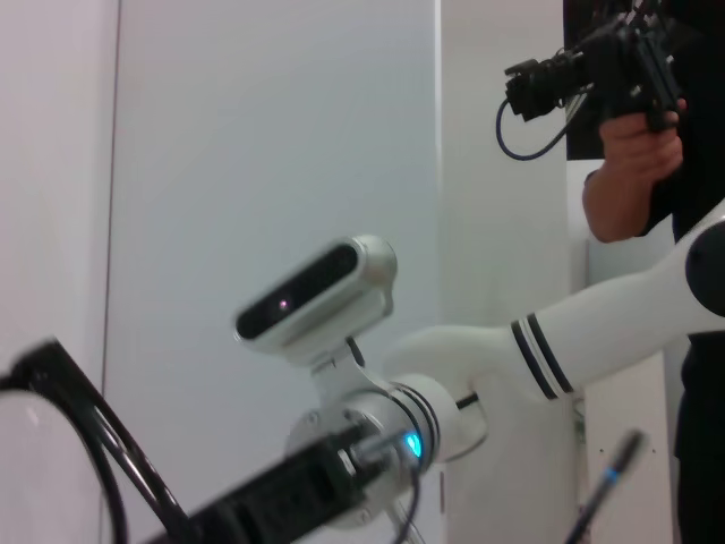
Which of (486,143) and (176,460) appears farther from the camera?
(486,143)

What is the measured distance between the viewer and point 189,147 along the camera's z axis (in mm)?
827

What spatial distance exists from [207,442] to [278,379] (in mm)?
104

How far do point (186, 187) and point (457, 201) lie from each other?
46.69 inches

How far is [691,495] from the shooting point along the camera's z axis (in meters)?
0.96

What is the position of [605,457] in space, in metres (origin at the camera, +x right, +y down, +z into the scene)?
(0.616, 0.448, 1.710)

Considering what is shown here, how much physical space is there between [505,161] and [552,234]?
237 mm

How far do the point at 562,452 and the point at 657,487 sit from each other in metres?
0.23

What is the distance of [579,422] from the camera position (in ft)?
5.77

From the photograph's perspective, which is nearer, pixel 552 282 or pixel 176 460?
pixel 176 460

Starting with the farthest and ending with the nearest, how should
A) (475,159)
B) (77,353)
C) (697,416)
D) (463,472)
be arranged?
(475,159), (463,472), (697,416), (77,353)

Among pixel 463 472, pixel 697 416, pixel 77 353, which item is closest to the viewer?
pixel 77 353

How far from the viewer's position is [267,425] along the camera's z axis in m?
0.77

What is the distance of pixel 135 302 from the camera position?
0.80 meters

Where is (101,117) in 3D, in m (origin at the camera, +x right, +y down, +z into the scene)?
(-0.295, -0.184, 0.811)

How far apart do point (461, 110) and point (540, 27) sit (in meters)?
0.32

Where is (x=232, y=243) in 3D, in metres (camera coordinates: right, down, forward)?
(-0.142, -0.037, 0.804)

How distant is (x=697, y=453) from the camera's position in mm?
948

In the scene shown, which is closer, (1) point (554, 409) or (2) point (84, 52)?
(2) point (84, 52)

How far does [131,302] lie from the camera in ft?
2.63

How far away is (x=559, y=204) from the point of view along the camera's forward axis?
1.88 meters

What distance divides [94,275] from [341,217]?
287mm

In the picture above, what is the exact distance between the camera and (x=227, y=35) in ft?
2.77
